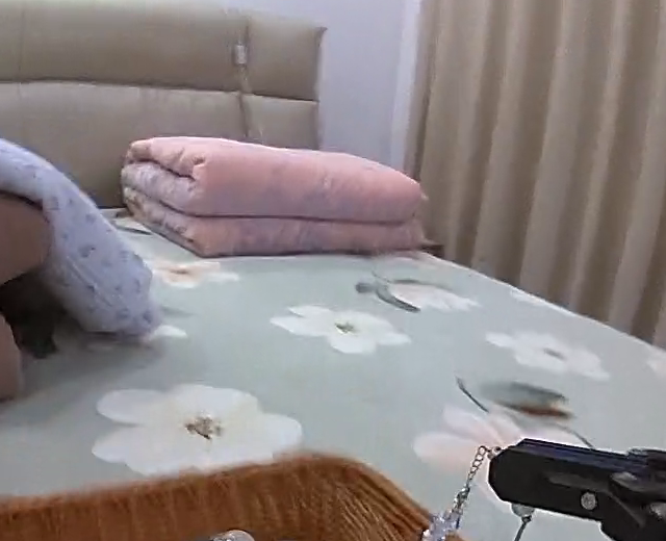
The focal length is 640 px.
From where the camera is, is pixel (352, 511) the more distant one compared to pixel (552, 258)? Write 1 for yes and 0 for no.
0
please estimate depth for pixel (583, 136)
1.83 m
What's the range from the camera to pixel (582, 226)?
1.85 m
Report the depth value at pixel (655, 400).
0.86 m
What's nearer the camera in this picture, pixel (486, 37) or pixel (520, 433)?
pixel (520, 433)
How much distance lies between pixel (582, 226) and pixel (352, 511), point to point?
1.65 m
